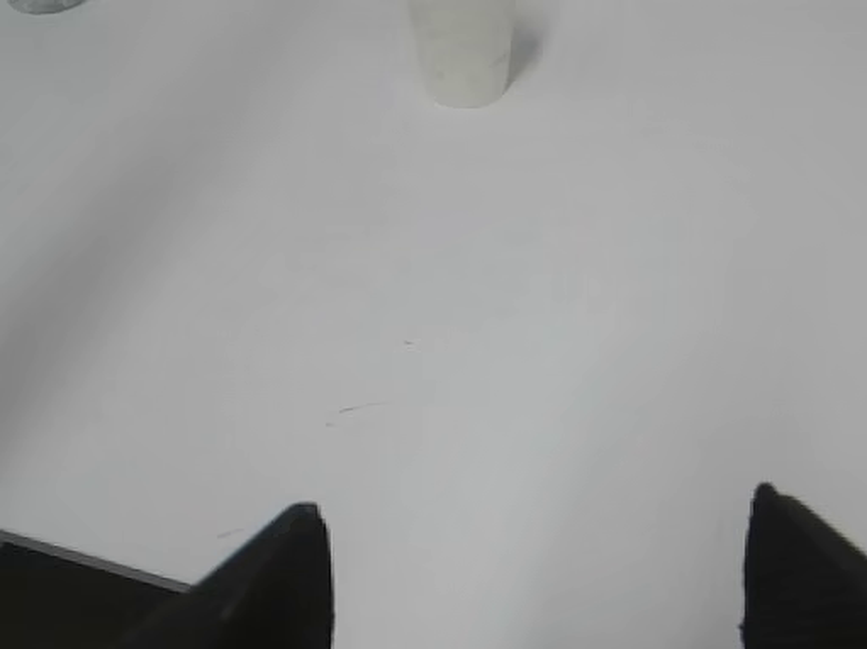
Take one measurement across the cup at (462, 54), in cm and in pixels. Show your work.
Actual size ≈ 5.6 cm
Edge pixels: (418, 54), (511, 54)
Size in the image = 511 − 418 = 93 px
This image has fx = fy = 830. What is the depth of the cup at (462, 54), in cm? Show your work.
Depth = focal length × actual size ÷ size in the image = 830 × 5.6 ÷ 93 = 50.0 cm
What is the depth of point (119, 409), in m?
0.382
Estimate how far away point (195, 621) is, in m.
0.086
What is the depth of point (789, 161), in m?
0.497
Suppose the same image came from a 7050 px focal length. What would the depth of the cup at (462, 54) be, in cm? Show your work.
Depth = focal length × actual size ÷ size in the image = 7050 × 5.6 ÷ 93 = 424.5 cm
